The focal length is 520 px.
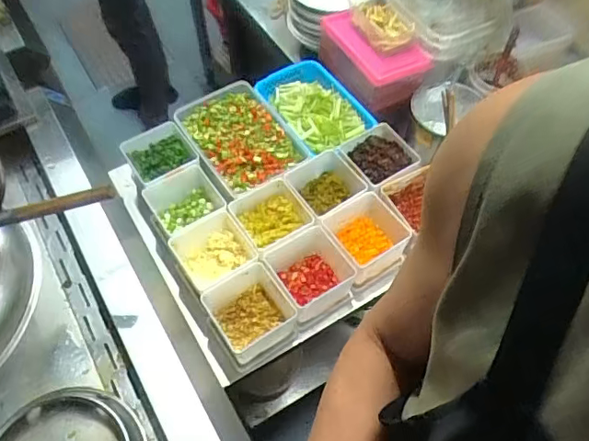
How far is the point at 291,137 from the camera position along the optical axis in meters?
0.99

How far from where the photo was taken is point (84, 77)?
2023 millimetres

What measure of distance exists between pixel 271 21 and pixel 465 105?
0.49 m

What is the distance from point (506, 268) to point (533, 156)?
0.209 feet

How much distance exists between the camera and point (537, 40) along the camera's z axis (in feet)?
3.46

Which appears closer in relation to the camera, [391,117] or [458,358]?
[458,358]

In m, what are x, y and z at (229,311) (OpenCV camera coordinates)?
(-0.106, 0.150, 0.846)

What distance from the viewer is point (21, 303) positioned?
84.7 cm

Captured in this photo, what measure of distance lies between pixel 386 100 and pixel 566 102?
2.504 feet

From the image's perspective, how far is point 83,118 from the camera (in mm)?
2131

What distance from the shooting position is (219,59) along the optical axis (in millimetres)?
1733

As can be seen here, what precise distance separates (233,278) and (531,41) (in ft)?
2.53

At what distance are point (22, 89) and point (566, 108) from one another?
971mm

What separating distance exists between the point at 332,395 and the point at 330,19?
0.76m

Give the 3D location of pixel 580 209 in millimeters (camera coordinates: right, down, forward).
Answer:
(139, -5, 250)

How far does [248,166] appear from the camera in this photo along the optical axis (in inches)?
37.48

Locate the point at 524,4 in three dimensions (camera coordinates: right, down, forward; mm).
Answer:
(477, -450, 1071)

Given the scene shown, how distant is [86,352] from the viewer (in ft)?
2.67

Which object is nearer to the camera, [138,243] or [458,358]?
[458,358]

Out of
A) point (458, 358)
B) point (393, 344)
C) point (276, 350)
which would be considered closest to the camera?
point (458, 358)

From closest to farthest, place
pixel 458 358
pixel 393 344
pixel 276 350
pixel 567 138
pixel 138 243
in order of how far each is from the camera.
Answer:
pixel 567 138
pixel 458 358
pixel 393 344
pixel 276 350
pixel 138 243

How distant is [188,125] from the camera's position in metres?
0.95

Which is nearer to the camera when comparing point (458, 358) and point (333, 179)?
point (458, 358)
